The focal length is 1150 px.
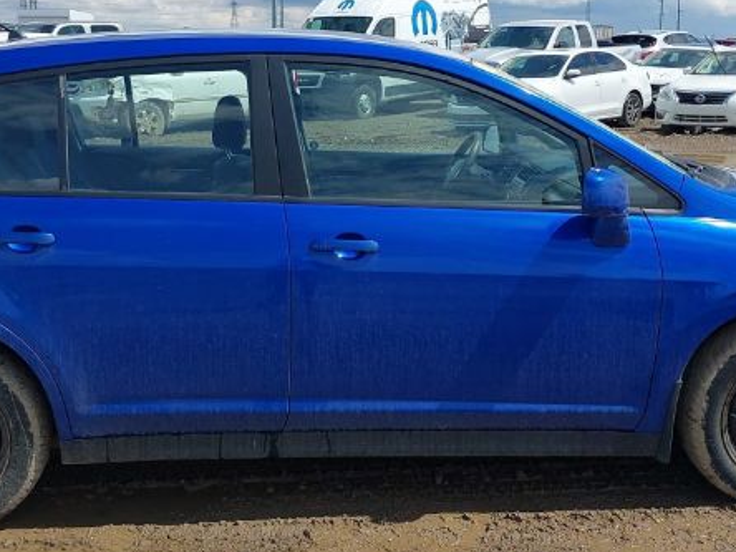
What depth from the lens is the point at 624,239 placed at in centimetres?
399

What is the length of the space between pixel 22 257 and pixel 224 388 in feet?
2.71

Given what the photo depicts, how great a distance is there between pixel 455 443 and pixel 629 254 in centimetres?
91

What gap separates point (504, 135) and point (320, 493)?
1.54m

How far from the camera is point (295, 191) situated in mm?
4005

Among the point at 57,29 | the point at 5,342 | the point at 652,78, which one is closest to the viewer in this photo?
the point at 5,342

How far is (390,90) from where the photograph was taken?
4122 millimetres

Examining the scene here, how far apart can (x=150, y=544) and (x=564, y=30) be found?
818 inches

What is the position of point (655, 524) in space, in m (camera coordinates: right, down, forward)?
(1.03, 0.89, 4.16)

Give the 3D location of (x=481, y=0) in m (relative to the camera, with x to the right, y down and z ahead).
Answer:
(3.21, -7.78, 32.18)

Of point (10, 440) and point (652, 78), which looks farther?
point (652, 78)

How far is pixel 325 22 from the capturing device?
2528cm

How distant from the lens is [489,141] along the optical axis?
13.5 ft

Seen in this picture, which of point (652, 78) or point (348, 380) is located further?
point (652, 78)

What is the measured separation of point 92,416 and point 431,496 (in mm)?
1314

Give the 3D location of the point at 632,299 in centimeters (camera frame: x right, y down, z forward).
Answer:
(92, 8, 401)

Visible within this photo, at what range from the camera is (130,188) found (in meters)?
4.00

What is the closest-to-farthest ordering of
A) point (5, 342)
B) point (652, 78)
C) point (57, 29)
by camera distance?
1. point (5, 342)
2. point (652, 78)
3. point (57, 29)

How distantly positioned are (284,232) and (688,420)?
1.60 m

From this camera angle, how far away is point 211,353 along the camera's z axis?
3.97 meters

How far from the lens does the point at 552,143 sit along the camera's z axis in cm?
413

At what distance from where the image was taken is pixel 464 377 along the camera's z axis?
4.05 m

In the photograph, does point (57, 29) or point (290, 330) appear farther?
point (57, 29)
